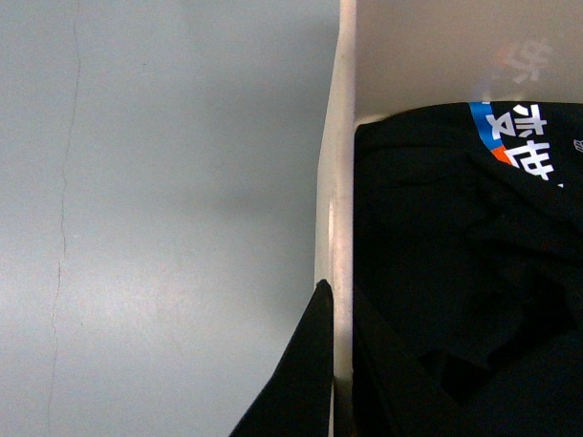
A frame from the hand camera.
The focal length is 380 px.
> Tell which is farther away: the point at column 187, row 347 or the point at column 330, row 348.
The point at column 187, row 347
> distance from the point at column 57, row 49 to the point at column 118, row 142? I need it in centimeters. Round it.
Approximately 10 centimetres
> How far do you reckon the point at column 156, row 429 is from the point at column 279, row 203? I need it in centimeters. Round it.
Approximately 20 centimetres
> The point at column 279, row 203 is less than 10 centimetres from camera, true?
No
